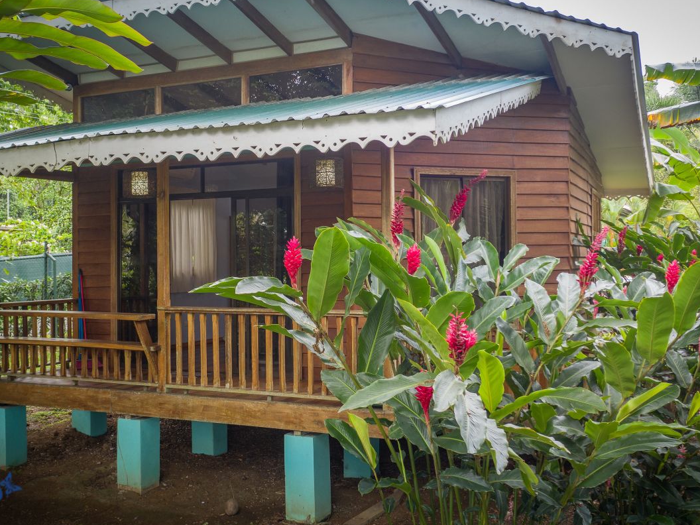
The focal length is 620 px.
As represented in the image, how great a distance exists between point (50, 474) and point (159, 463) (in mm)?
1215

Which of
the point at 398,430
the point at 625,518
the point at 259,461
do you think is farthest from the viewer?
the point at 259,461

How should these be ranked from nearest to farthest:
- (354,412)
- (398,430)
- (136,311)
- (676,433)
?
(676,433) < (398,430) < (354,412) < (136,311)

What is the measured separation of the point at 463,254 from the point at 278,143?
7.86 ft

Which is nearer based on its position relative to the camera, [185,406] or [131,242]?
[185,406]

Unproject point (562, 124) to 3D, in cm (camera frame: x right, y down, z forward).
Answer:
(232, -151, 678)

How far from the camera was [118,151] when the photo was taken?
5.04 m

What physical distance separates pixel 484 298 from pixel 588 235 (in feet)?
22.8

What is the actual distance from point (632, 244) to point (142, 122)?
4.96 meters

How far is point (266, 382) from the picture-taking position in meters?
5.34

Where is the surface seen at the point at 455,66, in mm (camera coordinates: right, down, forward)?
(1162, -2170, 6828)

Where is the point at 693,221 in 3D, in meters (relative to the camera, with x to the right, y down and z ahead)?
(3.63, -0.44, 6.64)

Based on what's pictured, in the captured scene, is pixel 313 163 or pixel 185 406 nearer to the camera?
pixel 185 406

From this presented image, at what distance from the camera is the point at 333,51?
656 centimetres

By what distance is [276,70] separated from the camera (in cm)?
686

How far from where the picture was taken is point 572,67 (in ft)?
20.8

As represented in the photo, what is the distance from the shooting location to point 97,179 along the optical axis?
780 cm

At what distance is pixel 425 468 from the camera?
6203 mm

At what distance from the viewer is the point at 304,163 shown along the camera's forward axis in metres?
6.70

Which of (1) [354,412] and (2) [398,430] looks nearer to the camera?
(2) [398,430]

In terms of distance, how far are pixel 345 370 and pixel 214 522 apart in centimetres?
343

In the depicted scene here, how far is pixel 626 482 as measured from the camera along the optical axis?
3009 mm

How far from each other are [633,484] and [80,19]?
10.0ft
